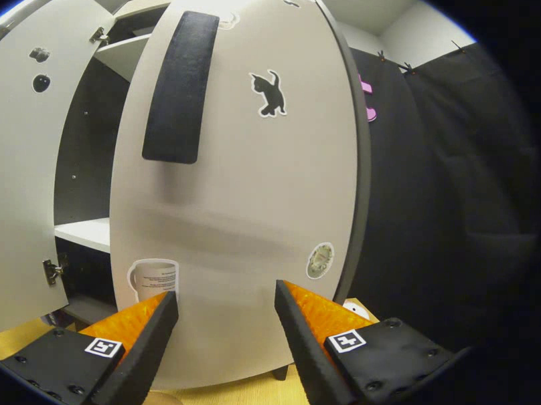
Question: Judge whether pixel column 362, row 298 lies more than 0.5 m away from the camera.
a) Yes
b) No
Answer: a

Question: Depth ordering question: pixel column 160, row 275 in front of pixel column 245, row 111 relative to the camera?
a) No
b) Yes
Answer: b

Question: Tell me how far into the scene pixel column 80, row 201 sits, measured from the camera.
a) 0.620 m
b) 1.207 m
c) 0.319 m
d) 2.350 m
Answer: c

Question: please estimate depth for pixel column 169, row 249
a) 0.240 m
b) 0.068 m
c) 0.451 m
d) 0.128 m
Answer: d

